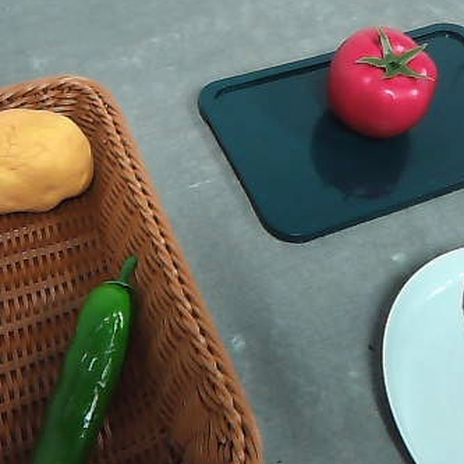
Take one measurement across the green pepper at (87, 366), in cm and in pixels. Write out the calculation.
Real size ~ 3.0 cm
Opposite edges: (65, 358), (119, 377)
Apparent size = sqrt((119 - 65)**2 + (377 - 358)**2) = 57 px
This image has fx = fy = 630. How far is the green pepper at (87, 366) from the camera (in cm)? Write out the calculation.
Distance from the camera = focal length * real size / apparent size = 630 * 3.0 / 57 = 33.2 cm
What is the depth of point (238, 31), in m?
0.599
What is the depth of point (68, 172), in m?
0.402
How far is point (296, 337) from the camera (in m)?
0.391
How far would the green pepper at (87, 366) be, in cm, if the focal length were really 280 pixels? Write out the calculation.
Distance from the camera = focal length * real size / apparent size = 280 * 3.0 / 57 = 14.7 cm
